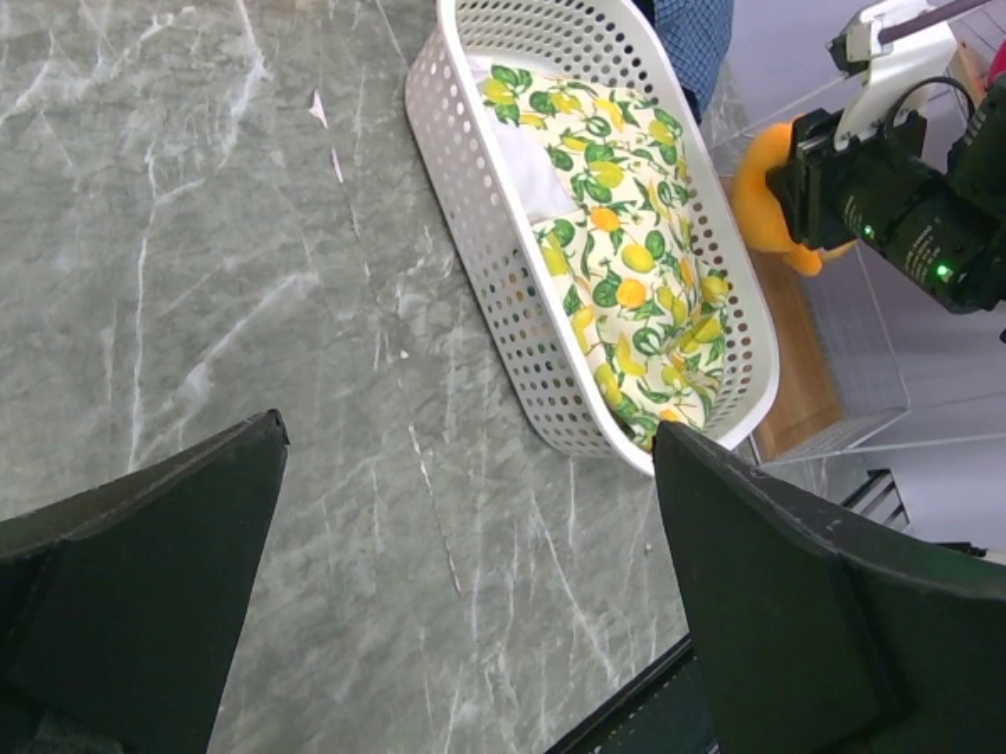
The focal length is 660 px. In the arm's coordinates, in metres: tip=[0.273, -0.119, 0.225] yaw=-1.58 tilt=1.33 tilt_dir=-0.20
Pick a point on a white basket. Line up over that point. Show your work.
White basket: at (527, 12)
Where the gripper would land: (199, 523)
Error right in the picture ≈ 0.145 m
Error up in the picture ≈ 0.368 m
Picture right, in the arm's axes = (cos(yaw), sin(yaw)) = (cos(-1.58), sin(-1.58)) = (-0.009, -1.000)
Picture up, in the arm's axes = (-sin(yaw), cos(yaw)) = (1.000, -0.009)
Move = error right × picture right + error up × picture up = 0.145 × (-0.009, -1.000) + 0.368 × (1.000, -0.009) = (0.367, -0.148) m
New position = tip + move = (0.273, -0.119) + (0.367, -0.148) = (0.640, -0.267) m
Length of the move = √(0.367² + (-0.148)²) = 0.396 m
Lined up already (within 0.02 m)? 0.396 ≥ 0.02, so no
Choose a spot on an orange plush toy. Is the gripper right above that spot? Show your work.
Orange plush toy: at (756, 207)
Where the gripper would land: (199, 523)
Error right in the picture ≈ 0.344 m
Error up in the picture ≈ 0.264 m
Picture right, in the arm's axes = (cos(yaw), sin(yaw)) = (cos(-1.58), sin(-1.58)) = (-0.009, -1.000)
Picture up, in the arm's axes = (-sin(yaw), cos(yaw)) = (1.000, -0.009)
Move = error right × picture right + error up × picture up = 0.344 × (-0.009, -1.000) + 0.264 × (1.000, -0.009) = (0.261, -0.346) m
New position = tip + move = (0.273, -0.119) + (0.261, -0.346) = (0.534, -0.465) m
Length of the move = √(0.261² + (-0.346)²) = 0.433 m
Lined up (within 0.02 m)? 0.433 ≥ 0.02, so no
